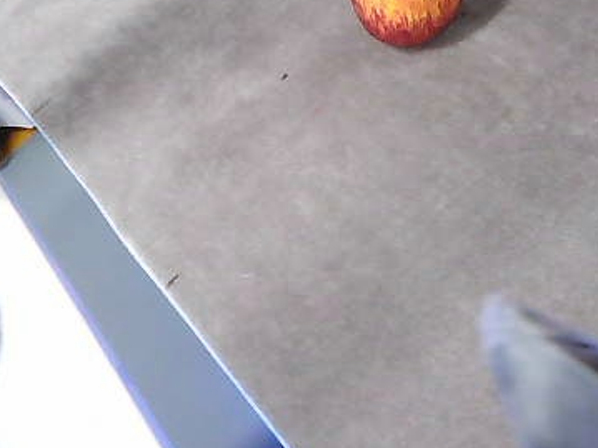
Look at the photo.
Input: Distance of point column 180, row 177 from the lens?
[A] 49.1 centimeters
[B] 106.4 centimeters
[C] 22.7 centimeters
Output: A
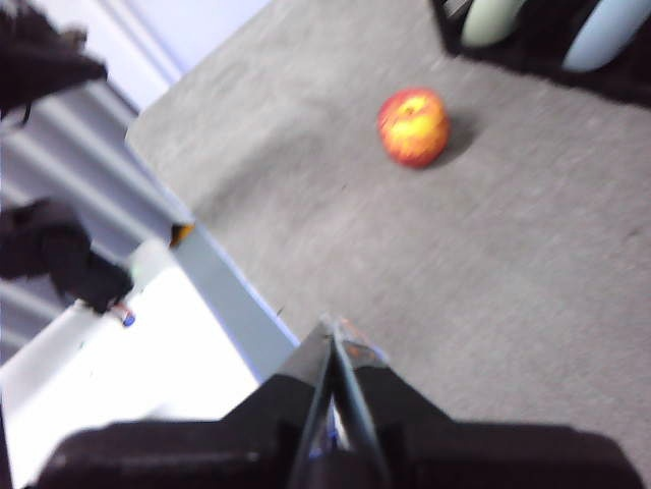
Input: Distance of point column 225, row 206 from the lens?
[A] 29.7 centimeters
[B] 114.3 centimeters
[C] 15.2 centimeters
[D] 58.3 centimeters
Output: D
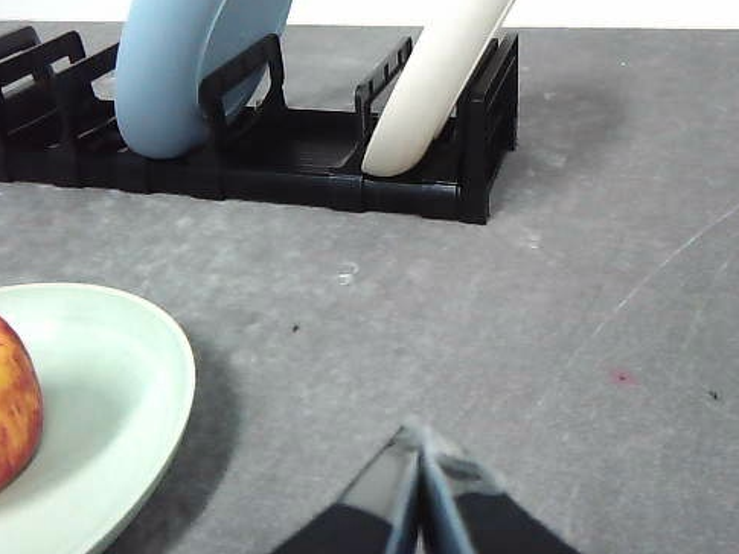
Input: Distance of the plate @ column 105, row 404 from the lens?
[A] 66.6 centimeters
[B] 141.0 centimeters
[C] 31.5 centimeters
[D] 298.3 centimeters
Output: C
